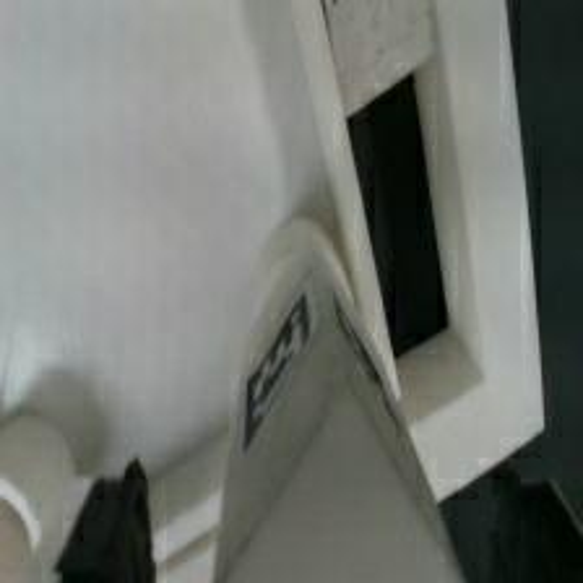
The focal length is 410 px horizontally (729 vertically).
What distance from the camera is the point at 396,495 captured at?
6.6 cm

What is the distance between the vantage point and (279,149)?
151 mm

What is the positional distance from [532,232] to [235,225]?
0.12 m

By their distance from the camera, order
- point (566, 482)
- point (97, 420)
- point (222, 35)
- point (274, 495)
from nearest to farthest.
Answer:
point (274, 495) < point (222, 35) < point (97, 420) < point (566, 482)

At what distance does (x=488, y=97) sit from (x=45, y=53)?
145 millimetres

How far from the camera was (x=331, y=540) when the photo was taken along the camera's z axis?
2.64 inches

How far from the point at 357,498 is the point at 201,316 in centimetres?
10.5

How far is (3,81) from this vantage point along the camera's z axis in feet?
0.46

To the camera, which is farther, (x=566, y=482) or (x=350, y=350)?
(x=566, y=482)

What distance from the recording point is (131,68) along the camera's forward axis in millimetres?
143

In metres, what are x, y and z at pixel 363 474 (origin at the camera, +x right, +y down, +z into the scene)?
(0.011, 0.017, 0.066)

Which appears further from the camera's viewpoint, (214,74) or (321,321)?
(214,74)

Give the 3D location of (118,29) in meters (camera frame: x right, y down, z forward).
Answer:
(-0.060, -0.049, 0.140)

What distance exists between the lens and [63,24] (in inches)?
5.46

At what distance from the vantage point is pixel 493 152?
129 millimetres

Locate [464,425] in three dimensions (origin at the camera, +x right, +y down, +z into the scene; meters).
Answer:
(0.060, 0.028, 0.146)

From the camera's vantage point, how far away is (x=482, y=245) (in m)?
0.13

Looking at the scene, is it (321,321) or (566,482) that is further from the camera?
(566,482)

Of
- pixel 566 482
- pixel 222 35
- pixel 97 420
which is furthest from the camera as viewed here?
pixel 566 482

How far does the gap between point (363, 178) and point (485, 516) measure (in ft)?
0.35

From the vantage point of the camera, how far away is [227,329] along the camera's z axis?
161 millimetres

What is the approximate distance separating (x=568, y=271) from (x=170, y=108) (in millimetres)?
162

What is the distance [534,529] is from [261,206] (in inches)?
4.18
